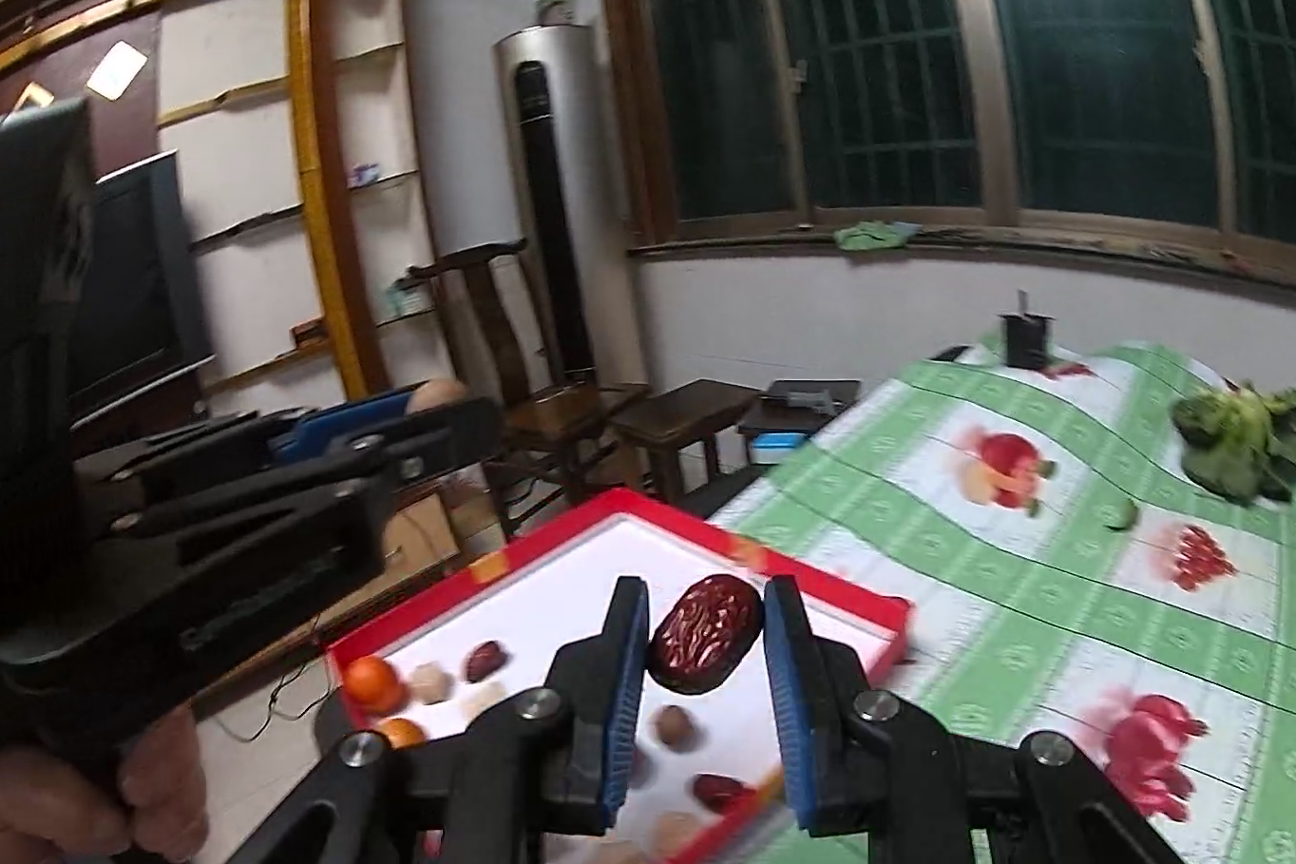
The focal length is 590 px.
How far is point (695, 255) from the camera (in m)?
1.920
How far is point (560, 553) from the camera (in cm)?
42.7
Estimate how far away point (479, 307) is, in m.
1.580
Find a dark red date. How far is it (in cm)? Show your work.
Pixel: (705, 635)
Opposite edges: (672, 609), (740, 660)
Size in the image = sqrt((740 - 672)^2 + (660 - 609)^2) = 85 px
True size ≈ 1.7 cm
Distance = focal length * true size / size in the image = 590 * 1.7 / 85 = 11.8 cm
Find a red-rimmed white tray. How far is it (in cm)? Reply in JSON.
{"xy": [542, 592], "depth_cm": 38.8}
